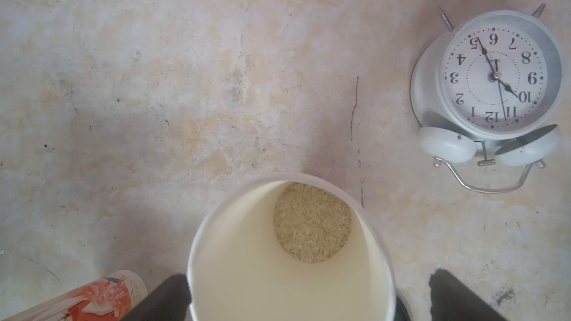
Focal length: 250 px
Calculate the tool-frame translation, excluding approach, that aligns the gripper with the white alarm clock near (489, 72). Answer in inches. Right: 6.2 inches / up: 1.9 inches.
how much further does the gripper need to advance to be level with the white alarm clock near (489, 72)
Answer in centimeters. 16.4 centimeters.
